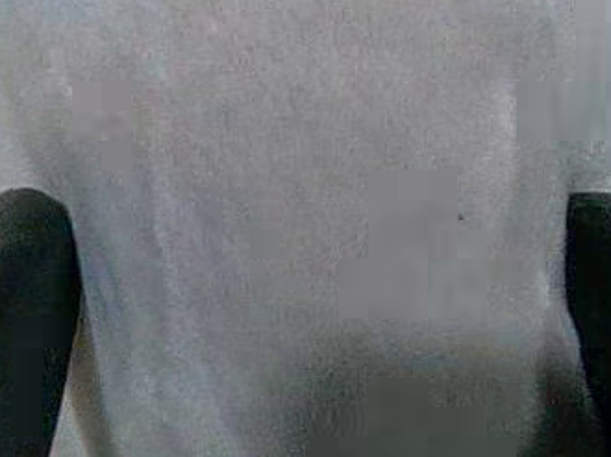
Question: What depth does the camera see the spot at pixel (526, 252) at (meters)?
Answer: 0.09 meters.

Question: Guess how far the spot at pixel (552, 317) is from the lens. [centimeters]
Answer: 9 centimeters.

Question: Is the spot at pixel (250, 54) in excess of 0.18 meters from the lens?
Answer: No.

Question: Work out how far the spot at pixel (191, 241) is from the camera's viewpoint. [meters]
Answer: 0.08 meters.

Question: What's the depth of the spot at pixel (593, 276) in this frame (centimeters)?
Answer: 8 centimeters.

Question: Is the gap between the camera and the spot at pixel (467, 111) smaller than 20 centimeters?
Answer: Yes.

